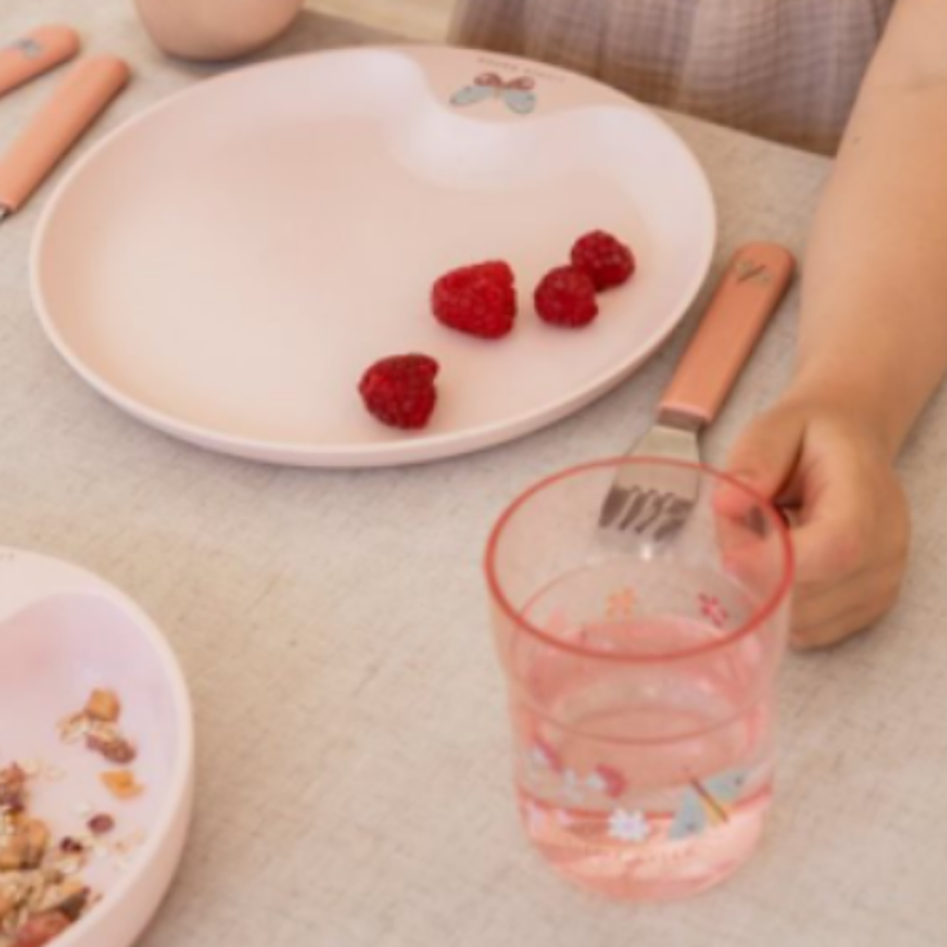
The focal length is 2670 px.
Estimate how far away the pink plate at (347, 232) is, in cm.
84.3
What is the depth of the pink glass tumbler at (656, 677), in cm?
63.7
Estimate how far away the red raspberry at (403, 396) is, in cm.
76.1
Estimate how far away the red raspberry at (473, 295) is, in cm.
79.4
